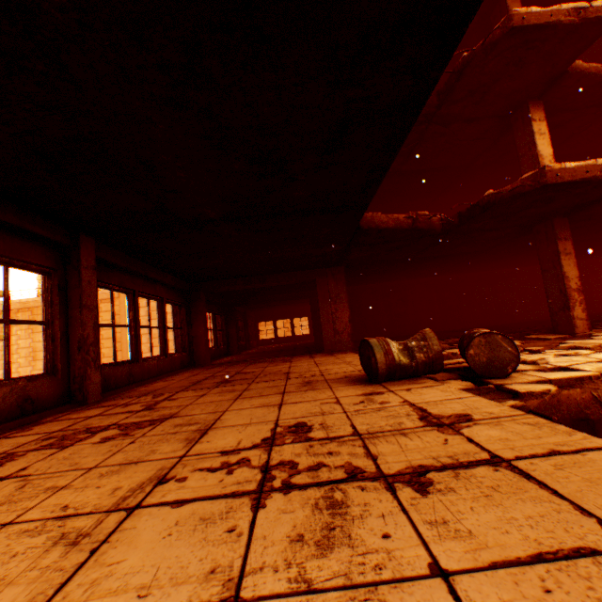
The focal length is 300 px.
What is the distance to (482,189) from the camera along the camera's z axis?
40.6 ft

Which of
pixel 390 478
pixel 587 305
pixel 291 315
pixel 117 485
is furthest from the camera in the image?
pixel 291 315

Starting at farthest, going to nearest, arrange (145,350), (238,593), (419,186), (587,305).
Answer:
(145,350) → (587,305) → (419,186) → (238,593)

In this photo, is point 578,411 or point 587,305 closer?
point 578,411

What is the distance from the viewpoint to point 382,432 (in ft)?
6.25

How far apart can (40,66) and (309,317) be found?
22.9 meters

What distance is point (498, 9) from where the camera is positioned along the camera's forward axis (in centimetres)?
797

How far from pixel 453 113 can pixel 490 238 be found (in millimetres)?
3411

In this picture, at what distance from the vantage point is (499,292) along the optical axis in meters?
14.8

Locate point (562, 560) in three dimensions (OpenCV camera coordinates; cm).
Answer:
(70, 69, 80)

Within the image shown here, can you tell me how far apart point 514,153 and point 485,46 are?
17.5 feet

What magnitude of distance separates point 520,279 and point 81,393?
58.0 ft

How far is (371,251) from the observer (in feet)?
27.0

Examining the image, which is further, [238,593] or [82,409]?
[82,409]

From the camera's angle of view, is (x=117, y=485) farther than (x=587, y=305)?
No

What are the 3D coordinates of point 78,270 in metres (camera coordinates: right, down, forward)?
(-3.40, -0.47, 4.60)

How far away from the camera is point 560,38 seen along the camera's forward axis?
5812 mm

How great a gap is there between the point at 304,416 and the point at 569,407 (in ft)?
8.49

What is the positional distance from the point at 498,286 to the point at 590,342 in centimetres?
1094

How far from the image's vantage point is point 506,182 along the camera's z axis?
11.9 m

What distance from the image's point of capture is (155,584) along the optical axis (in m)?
0.88

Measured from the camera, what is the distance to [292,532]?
1.04 meters

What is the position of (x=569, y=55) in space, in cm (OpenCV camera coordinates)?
(554, -507, 621)
